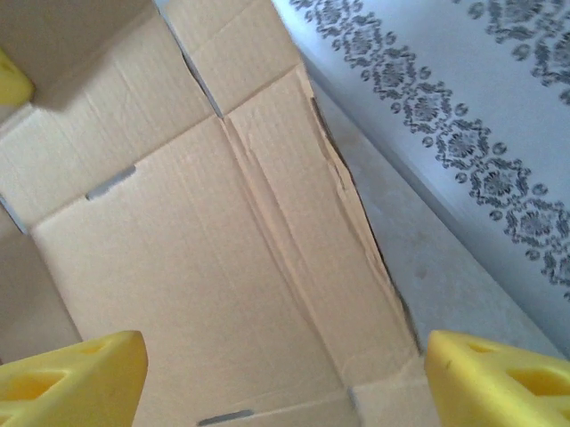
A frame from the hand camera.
Along the gripper's pointing direction, how far is the fingertip plane from the box at (200, 229)?
approx. 8.7 cm

To get my fingers lined up with the box at (200, 229), which way and how far do I move sideways?
left: 4.2 cm

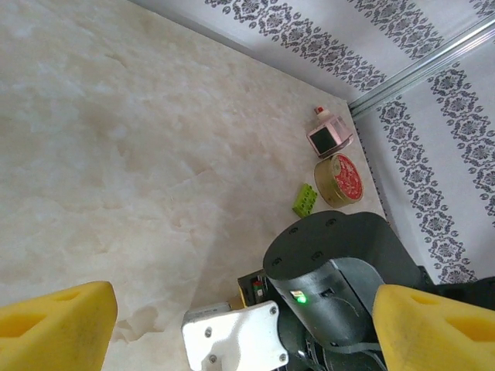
Along the gripper's pointing direction, how far is the fingertip plane from the small lime green brick at (305, 201)?
approx. 37.1 cm

To get my fingers lined up with the small lime green brick at (305, 201), which way and how far do I move sideways?
right: 9.9 cm

